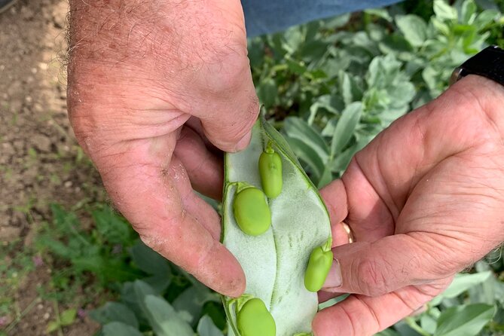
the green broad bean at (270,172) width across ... 10 millimetres
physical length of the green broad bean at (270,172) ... 25 millimetres
